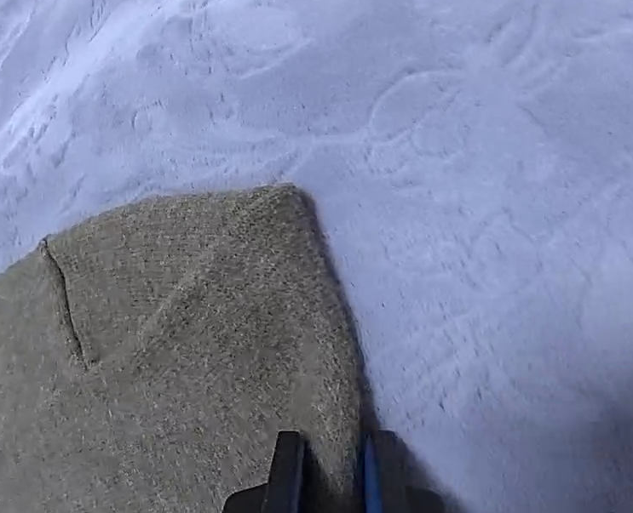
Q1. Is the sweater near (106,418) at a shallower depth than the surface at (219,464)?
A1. no

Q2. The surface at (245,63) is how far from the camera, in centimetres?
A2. 13.9 centimetres

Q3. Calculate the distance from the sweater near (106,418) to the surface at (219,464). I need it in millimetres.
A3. 43 millimetres

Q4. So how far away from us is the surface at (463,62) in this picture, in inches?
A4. 4.3 inches

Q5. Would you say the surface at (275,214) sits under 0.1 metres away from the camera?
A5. no

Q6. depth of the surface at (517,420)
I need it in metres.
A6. 0.090 metres

